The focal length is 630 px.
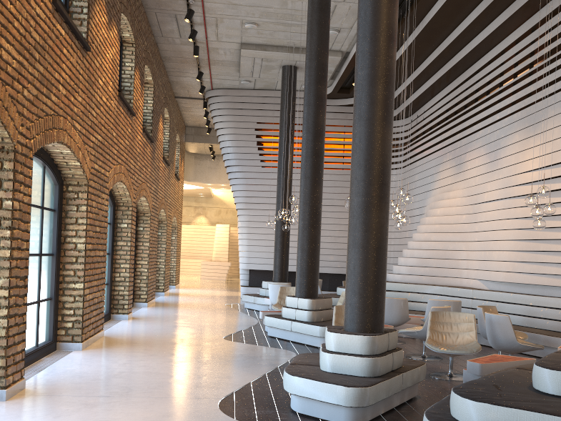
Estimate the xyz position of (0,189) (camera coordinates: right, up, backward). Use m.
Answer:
(-2.44, 0.18, -5.61)

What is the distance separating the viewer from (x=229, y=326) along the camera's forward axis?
11701 millimetres

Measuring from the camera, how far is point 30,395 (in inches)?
224

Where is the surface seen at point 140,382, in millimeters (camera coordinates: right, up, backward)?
(-1444, -1775, -6420)

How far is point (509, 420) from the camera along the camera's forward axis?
3.58 m

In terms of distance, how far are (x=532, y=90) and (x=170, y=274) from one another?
50.7ft

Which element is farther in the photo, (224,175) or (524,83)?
(224,175)

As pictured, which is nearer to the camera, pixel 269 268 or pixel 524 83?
pixel 524 83

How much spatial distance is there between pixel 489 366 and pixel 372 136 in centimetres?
267

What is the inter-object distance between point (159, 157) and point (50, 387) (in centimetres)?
1087

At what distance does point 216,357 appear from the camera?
8.19m

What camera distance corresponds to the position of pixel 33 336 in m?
7.49

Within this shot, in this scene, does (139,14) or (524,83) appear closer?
(524,83)

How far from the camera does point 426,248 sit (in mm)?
13086

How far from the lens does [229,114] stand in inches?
738

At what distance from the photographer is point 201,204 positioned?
3923 cm

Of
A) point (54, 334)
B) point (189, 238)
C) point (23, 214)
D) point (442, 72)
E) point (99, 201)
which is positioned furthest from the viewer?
point (189, 238)

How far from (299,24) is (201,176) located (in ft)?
61.0

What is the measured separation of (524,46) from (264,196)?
31.3 ft

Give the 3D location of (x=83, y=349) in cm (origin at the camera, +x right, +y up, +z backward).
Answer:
(-262, -186, -836)

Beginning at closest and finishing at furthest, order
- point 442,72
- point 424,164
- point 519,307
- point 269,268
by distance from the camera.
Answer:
1. point 519,307
2. point 442,72
3. point 424,164
4. point 269,268

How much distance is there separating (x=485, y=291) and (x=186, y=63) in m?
9.63

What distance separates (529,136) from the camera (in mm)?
10010
